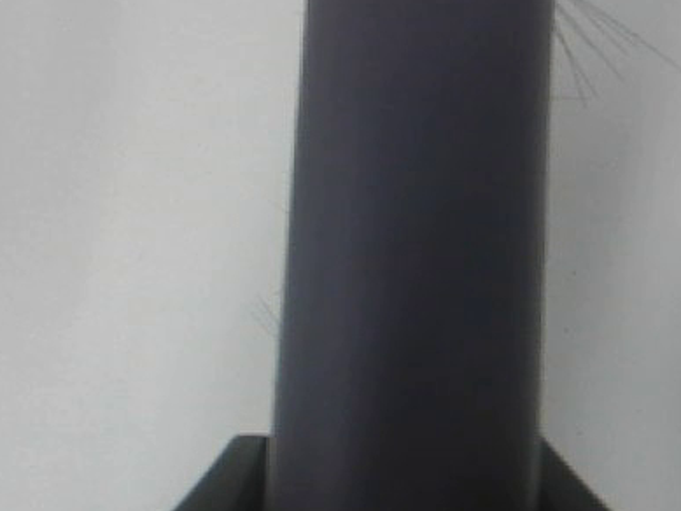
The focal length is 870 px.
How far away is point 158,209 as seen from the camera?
268 millimetres

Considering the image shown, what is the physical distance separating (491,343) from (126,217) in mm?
194

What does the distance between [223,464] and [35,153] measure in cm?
18.5

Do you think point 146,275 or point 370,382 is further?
point 146,275

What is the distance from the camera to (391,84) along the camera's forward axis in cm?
9.5

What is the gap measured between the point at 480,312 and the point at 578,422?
0.200 metres

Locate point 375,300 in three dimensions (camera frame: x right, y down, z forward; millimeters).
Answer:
(4, 5, 91)

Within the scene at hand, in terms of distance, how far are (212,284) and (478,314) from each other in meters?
0.185

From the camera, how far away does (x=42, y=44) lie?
26.4 cm

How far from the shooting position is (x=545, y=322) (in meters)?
0.275

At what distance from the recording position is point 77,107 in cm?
26.6

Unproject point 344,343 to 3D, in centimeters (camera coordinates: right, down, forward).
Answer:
(0.0, 0.9, 9.2)

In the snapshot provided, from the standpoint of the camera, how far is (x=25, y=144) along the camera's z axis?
0.265m

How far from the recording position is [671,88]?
0.905 ft

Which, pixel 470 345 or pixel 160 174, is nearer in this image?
pixel 470 345

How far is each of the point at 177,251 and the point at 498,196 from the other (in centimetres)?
18.6

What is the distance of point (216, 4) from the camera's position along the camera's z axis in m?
0.267

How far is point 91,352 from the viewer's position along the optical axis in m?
0.268

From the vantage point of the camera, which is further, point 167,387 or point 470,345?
point 167,387

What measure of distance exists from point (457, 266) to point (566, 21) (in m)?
0.205

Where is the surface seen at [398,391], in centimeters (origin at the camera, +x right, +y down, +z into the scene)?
(0.6, 1.4, 9.0)
